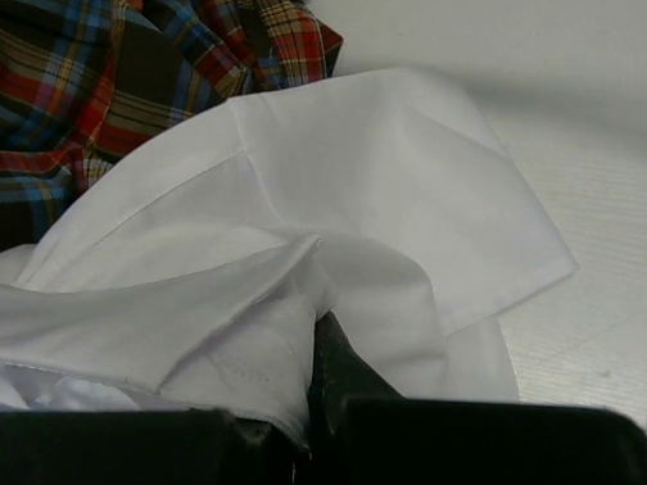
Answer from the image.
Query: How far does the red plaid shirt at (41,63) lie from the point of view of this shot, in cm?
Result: Approx. 33.0 cm
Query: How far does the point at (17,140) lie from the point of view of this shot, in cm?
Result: Approx. 32.5 cm
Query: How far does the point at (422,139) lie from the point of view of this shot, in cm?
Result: Approx. 32.3 cm
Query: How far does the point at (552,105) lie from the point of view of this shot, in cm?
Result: Approx. 36.8 cm
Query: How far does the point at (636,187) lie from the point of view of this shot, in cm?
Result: Approx. 33.7 cm
